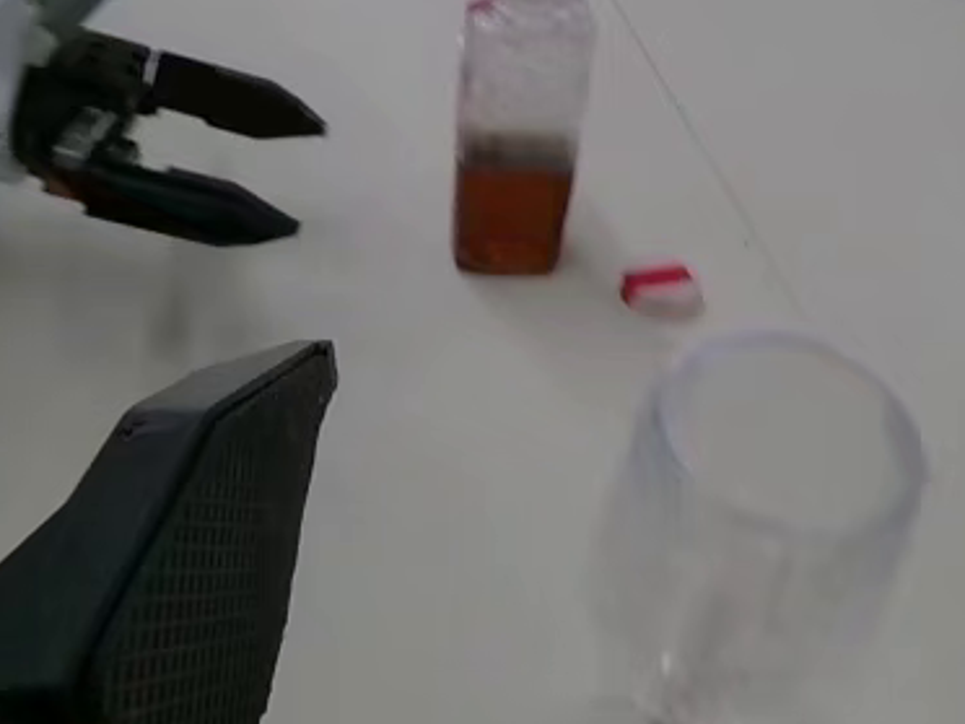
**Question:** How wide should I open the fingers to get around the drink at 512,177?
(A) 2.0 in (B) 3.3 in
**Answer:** A

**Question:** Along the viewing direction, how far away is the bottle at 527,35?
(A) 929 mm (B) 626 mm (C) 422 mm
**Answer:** C

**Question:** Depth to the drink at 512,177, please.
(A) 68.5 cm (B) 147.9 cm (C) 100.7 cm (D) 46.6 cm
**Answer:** D

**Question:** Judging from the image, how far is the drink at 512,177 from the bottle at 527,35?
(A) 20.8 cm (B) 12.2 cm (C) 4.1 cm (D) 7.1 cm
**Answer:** D

